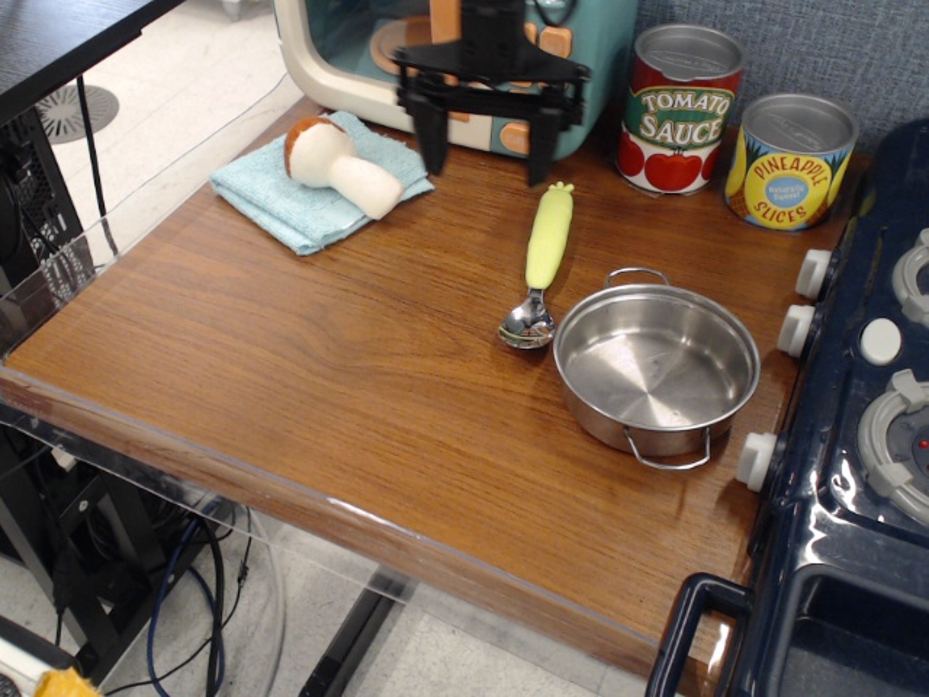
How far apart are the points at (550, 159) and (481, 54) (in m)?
0.069
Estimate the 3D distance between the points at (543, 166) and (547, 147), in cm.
1.3
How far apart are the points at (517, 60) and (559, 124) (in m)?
0.039
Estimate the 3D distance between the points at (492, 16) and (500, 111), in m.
0.056
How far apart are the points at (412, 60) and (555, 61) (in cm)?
7.3
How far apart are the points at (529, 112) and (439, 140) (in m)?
0.053
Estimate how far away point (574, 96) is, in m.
0.455
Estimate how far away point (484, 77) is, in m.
0.445
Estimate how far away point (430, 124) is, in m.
0.471
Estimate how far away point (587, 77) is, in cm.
44.6
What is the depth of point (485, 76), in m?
0.446
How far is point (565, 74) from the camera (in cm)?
44.6
